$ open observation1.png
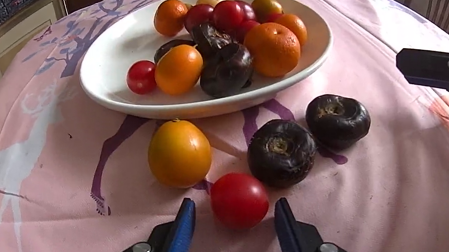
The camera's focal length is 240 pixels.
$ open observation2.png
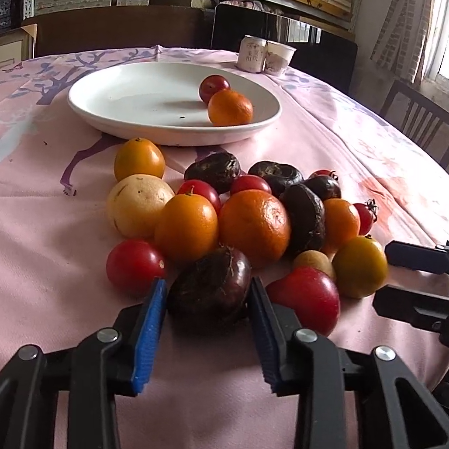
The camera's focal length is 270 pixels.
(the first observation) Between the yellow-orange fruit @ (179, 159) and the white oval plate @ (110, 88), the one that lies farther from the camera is the white oval plate.
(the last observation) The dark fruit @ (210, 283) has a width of 1.2 inches.
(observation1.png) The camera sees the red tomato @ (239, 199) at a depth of 4.3 inches.
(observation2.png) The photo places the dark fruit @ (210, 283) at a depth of 4.3 inches.
